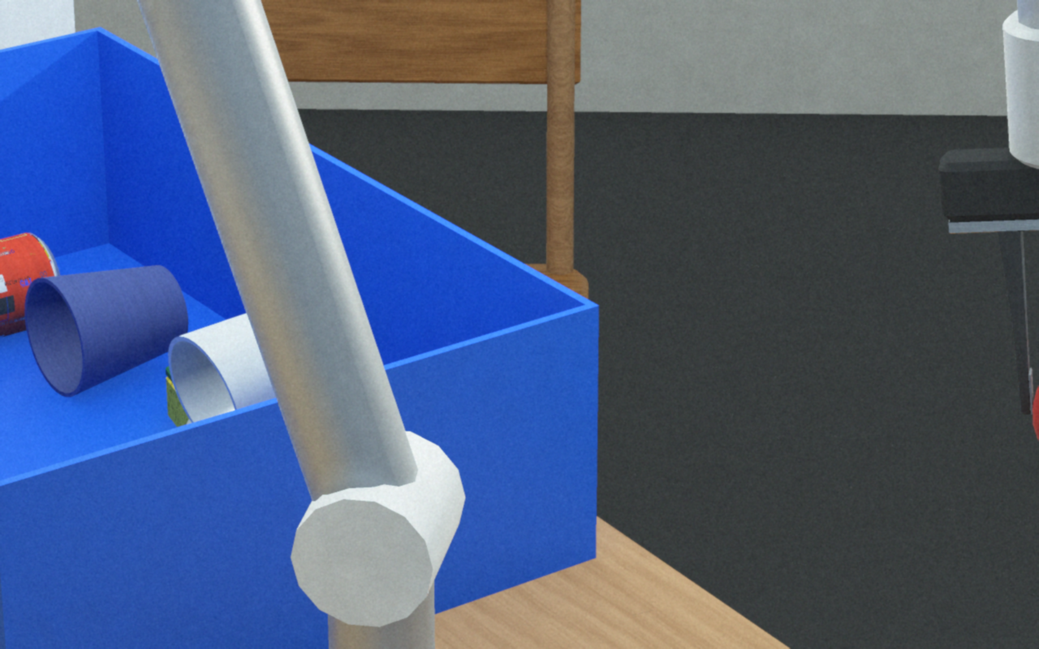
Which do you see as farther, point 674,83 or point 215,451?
point 674,83

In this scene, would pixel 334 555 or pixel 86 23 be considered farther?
pixel 86 23

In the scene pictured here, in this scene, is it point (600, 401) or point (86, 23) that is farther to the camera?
point (86, 23)

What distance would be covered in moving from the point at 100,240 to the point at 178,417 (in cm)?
32.3

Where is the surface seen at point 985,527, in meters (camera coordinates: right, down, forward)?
(0.549, 0.239, 3.974)

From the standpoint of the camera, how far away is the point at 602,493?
4.052 metres

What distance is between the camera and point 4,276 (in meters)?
2.316

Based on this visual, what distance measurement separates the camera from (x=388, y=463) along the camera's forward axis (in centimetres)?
166.4

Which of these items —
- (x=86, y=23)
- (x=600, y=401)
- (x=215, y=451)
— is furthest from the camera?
(x=86, y=23)

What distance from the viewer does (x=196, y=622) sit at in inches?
74.79

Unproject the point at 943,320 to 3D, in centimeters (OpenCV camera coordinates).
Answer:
(56.6, -0.5, 450.3)

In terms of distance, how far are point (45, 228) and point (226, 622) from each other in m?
0.629

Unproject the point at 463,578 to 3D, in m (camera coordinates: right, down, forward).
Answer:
(-0.034, 0.151, 2.009)

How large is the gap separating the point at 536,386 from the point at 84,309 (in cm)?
38.3

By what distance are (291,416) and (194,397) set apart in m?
0.379

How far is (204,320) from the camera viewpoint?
2379 mm

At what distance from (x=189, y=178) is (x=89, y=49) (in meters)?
0.139

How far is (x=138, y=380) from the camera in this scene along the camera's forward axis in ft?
7.512

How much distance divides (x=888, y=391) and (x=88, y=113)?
202.7cm

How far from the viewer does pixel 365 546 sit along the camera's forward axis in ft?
5.448

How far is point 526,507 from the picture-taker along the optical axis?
2020 millimetres

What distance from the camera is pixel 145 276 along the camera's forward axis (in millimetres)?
2272

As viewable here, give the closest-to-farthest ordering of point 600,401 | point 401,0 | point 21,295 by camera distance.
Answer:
point 21,295 → point 401,0 → point 600,401
